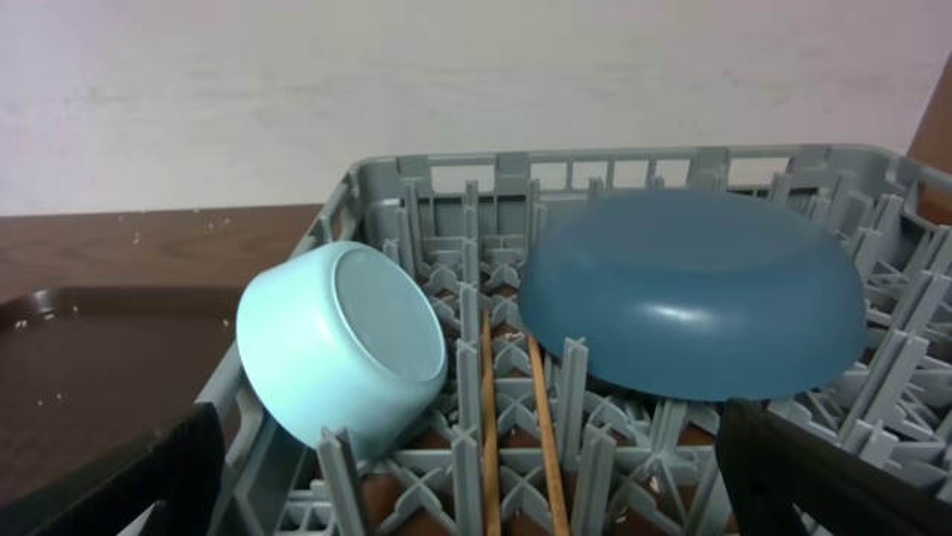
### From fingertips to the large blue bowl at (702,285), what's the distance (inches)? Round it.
Measured at the fingertips, my distance to the large blue bowl at (702,285) is 7 in.

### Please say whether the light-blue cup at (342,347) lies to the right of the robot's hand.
No.

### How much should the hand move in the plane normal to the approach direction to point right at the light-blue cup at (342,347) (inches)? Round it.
To center the light-blue cup at (342,347) on the tool axis, the gripper moves 2 in to the left and 2 in down.

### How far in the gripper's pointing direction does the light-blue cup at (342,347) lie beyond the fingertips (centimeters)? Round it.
Ignoring sideways offset, the light-blue cup at (342,347) is ahead of the fingertips along the approach axis by 11 cm.

